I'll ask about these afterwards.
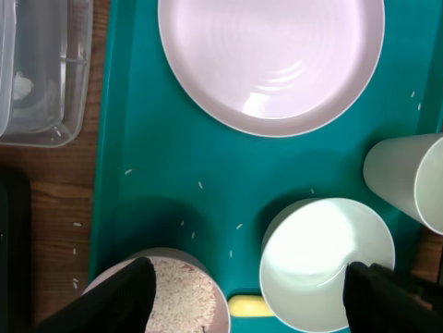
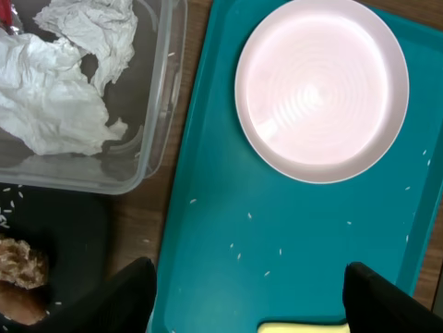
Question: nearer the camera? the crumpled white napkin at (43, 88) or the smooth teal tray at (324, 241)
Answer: The crumpled white napkin.

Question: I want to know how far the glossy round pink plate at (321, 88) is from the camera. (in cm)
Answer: Close to 31 cm.

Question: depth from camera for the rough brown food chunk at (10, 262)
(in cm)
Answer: Roughly 29 cm.

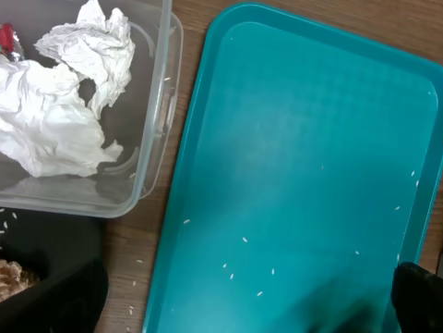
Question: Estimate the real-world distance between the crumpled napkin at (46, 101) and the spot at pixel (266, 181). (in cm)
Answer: I'd say 22 cm.

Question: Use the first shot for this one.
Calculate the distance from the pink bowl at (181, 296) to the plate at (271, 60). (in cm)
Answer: I'd say 22 cm.

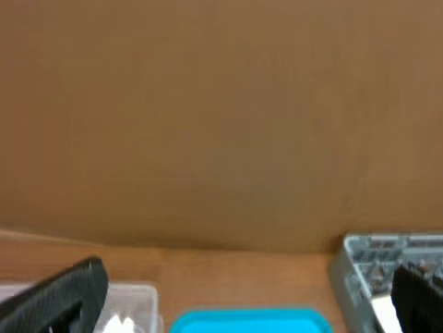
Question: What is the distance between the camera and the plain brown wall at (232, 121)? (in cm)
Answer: The plain brown wall at (232, 121) sits about 48 cm away.

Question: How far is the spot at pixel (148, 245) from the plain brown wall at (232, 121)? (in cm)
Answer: approx 37 cm

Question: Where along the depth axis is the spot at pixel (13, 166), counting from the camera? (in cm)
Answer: I'd say 56 cm.

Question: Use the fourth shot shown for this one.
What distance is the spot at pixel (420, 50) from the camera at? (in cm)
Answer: Looks like 40 cm.

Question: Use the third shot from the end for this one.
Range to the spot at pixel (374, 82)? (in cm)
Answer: That's 31 cm.

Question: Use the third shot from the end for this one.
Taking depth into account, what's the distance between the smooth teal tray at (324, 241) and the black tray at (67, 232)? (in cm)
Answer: Approximately 27 cm.

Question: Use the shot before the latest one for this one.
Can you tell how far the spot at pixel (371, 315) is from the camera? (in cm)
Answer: Looks like 35 cm.

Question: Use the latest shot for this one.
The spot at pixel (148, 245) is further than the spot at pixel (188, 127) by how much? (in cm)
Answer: The spot at pixel (148, 245) is 20 cm farther back.

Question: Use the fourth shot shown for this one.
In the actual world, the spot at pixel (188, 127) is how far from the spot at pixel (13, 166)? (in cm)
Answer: My estimate is 33 cm.

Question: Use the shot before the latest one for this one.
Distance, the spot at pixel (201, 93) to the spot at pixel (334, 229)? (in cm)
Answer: It comes to 21 cm.

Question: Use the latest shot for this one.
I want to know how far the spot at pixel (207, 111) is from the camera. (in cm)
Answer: That's 47 cm.

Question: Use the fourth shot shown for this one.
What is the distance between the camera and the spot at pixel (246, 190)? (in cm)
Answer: The depth is 58 cm.

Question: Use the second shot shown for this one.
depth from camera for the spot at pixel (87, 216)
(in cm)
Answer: Looks like 31 cm.

